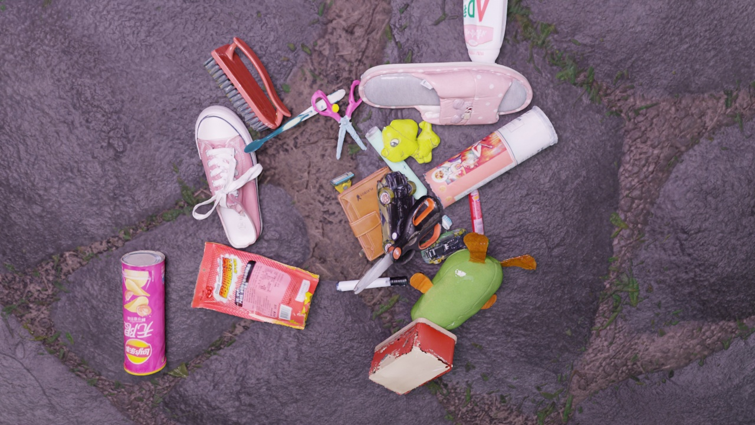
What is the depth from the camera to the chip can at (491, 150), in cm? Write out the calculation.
Edges: (432, 191), (550, 121)
Real span across the line of sight ≈ 22.7 cm
Span in the image = √((550 - 432)² + (191 - 121)²) = 137 px
Focal length ≈ 540 px
Distance = focal length × real span / span in the image = 540 × 22.7 / 137 = 89.5 cm
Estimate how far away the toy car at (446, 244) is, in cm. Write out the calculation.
Edges: (422, 257), (467, 232)
Real span across the line of sight ≈ 9.2 cm
Span in the image = √((467 - 422)² + (257 - 232)²) = 51 px
Distance = focal length × real span / span in the image = 540 × 9.2 / 51 = 97.4 cm
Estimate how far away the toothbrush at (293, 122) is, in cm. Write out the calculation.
Edges: (244, 150), (344, 91)
Real span across the line of sight ≈ 18.6 cm
Span in the image = √((344 - 244)² + (150 - 91)²) = 116 px
Distance = focal length × real span / span in the image = 540 × 18.6 / 116 = 86.6 cm
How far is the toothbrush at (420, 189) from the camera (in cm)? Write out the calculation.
Edges: (369, 130), (448, 228)
Real span across the line of sight ≈ 21.5 cm
Span in the image = √((448 - 369)² + (228 - 130)²) = 126 px
Distance = focal length × real span / span in the image = 540 × 21.5 / 126 = 92.1 cm
